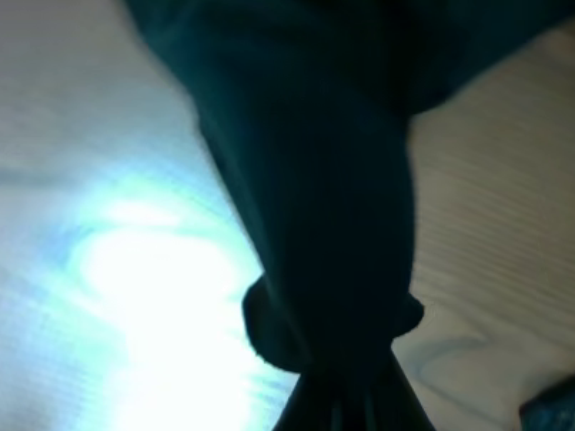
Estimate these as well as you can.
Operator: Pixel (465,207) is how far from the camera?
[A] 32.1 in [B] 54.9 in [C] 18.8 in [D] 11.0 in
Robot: [D]
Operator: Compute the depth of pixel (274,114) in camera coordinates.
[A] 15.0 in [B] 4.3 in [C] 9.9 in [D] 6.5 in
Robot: [C]
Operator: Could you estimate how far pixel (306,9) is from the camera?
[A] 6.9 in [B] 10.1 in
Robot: [B]
